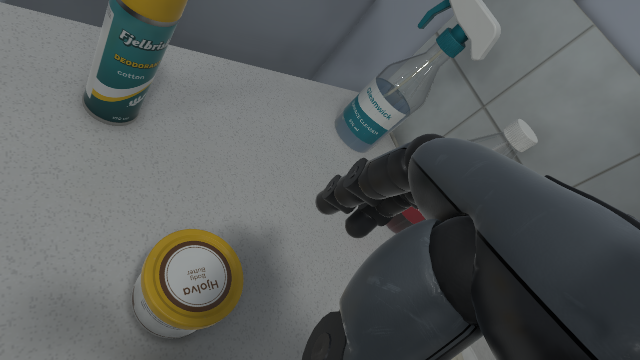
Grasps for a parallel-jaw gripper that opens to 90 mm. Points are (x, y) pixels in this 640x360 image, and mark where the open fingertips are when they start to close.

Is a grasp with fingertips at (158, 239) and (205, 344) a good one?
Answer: Yes

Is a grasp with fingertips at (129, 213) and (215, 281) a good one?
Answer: No

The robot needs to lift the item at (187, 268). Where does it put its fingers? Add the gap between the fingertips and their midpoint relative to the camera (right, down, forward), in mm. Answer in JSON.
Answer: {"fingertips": [[138, 245], [223, 331]], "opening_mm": 90, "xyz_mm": [-103, 82, 279]}

